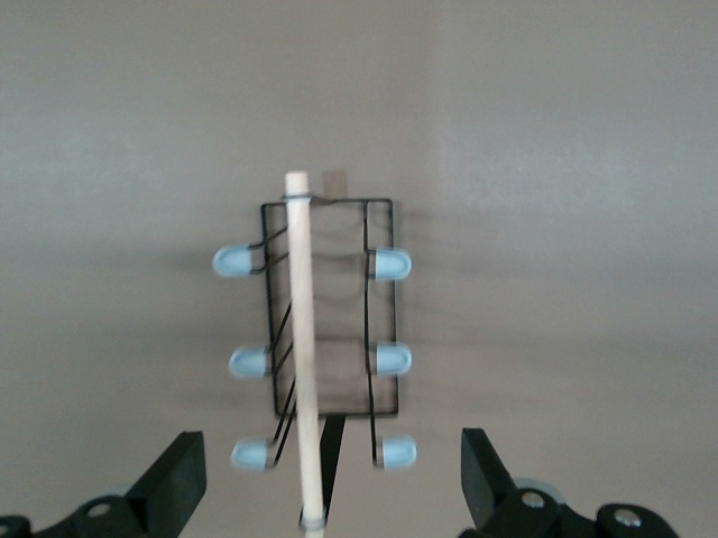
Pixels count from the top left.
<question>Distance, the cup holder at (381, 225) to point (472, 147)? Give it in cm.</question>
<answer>11.7 centimeters.</answer>
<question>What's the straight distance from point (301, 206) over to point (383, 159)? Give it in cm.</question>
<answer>19.0 centimeters.</answer>
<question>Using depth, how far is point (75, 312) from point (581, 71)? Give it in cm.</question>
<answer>56.6 centimeters.</answer>
